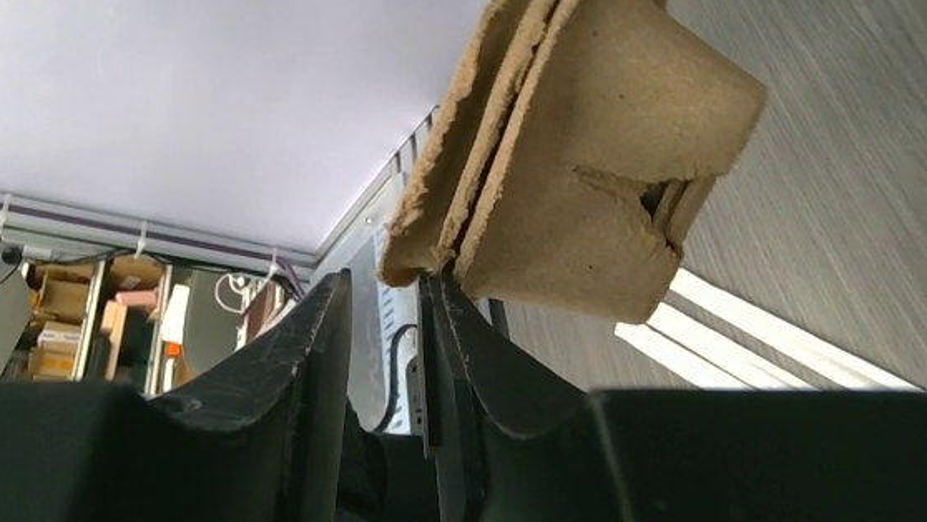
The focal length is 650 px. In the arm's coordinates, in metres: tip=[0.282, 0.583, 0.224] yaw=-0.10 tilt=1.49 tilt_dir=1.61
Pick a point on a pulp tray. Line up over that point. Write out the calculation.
Pulp tray: pixel (595, 95)
Spot straight below the gripper: (858, 404)
Offset right in the image ~ 0.045 m, after correcting for the viewing angle (in raw pixels, the point is left of the landing spot)
Offset up in the image ~ 0.037 m
Image right, in the arm's axes = (cos(yaw), sin(yaw)) = (cos(-0.10), sin(-0.10)) = (0.995, -0.100)
Image up, in the arm's axes = (-sin(yaw), cos(yaw)) = (0.100, 0.995)
Move = offset right * image right + offset up * image up = 0.045 * (0.995, -0.100) + 0.037 * (0.100, 0.995) = (0.048, 0.032) m
Goal = tip + move = (0.282, 0.583) + (0.048, 0.032) = (0.330, 0.615) m
Length of the move = sqrt(0.048**2 + 0.032**2) = 0.058 m
Already lined up (within 0.02 m)? 0.058 >= 0.02, so no
